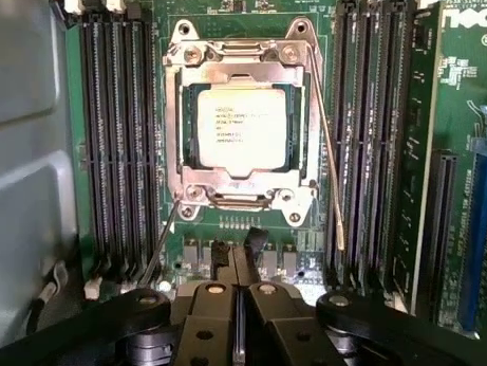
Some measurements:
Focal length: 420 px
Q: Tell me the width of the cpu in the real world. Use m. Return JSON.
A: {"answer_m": 0.043}
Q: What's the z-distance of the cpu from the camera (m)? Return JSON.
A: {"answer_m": 0.201}
